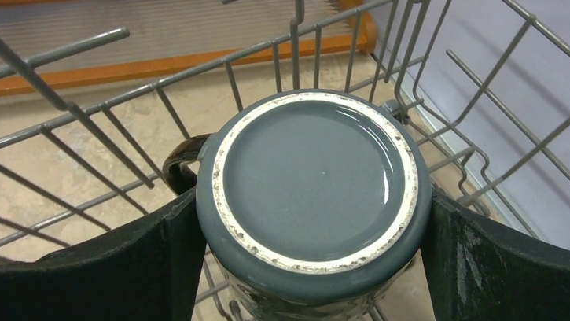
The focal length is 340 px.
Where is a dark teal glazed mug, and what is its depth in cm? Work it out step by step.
Pixel: (312, 182)
Edge pixels: (218, 263), (414, 143)
Size in the image = √((414 - 218)² + (263 - 143)²) = 230 px
True size ≈ 7.9 cm
Distance from the camera = focal length · true size / size in the image = 340 · 7.9 / 230 = 11.7 cm
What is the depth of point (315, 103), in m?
0.134
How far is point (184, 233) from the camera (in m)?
0.110
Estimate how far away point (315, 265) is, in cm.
10.1
